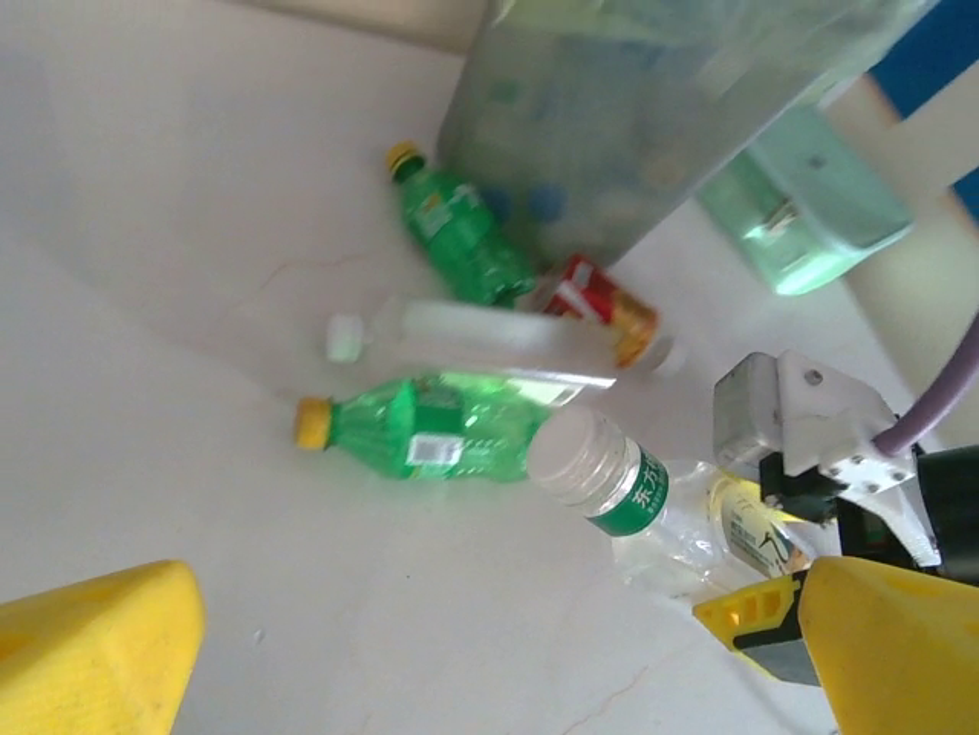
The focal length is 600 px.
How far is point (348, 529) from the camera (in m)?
0.36
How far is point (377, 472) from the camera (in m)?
0.36
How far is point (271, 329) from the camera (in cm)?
40.4
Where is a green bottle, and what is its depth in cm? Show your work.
Pixel: (484, 268)
Edge pixels: (424, 248), (482, 204)
Size in the image = √((482 - 424)² + (248 - 204)²) = 73 px
Actual size ≈ 5.6 cm
Depth = focal length × actual size / size in the image = 600 × 5.6 / 73 = 46.0 cm
